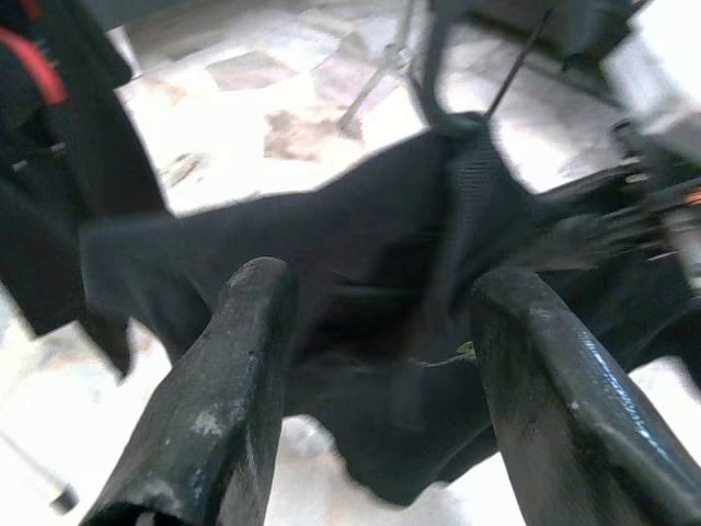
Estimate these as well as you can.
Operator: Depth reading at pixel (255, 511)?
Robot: about 0.066 meters
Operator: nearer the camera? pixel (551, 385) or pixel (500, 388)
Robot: pixel (551, 385)
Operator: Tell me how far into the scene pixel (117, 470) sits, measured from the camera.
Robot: about 0.056 meters
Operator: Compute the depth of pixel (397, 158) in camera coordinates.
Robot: about 0.137 meters
